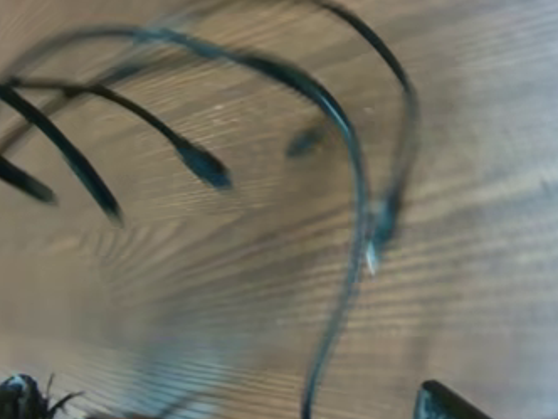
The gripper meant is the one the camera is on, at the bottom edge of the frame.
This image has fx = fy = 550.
Prompt: Determine the left-right offset of the small plug near x=200, y=160 from the fingertips.
Response: 30 mm left

Prompt: How far must the end effector move forward until its tips are level with the small plug near x=200, y=160?
Response: 335 mm

